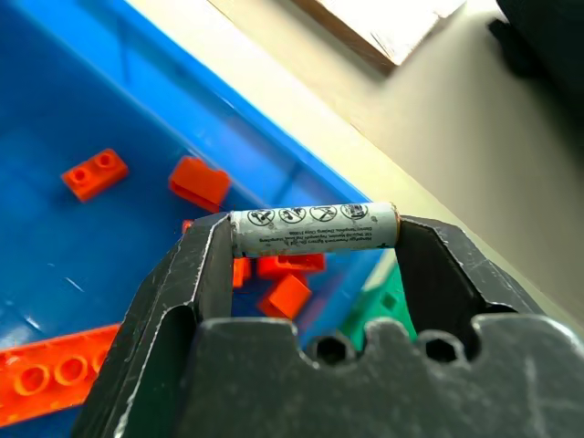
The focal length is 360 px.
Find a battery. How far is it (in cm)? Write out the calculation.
Pixel: (315, 228)
Edge pixels: (314, 206), (317, 253)
Size in pixels = sqrt((317 - 314)**2 + (253 - 206)**2) = 47 px
Physical size ~ 1.4 cm
Depth = focal length * physical size / size in pixels = 360 * 1.4 / 47 = 10.7 cm
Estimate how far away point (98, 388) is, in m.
0.058
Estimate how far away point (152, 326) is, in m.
0.061
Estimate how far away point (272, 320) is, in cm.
6.2
